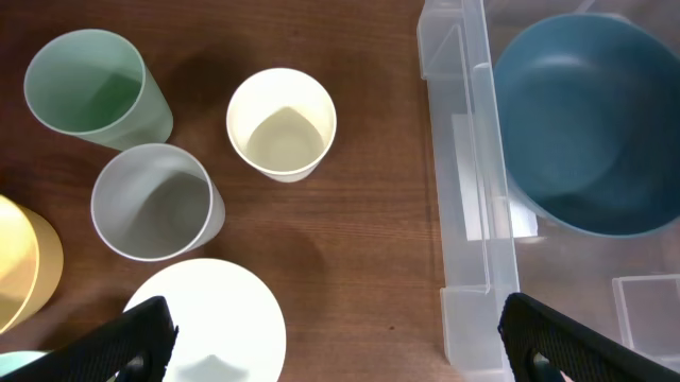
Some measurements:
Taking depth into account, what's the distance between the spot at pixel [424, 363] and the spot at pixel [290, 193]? 190 mm.
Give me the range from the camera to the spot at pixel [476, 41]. 220 mm.
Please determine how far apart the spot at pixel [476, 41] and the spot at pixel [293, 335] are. 264 mm.
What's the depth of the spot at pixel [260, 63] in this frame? 335 mm.
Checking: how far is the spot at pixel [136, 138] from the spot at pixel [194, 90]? 81 mm.
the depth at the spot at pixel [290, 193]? 315 mm.
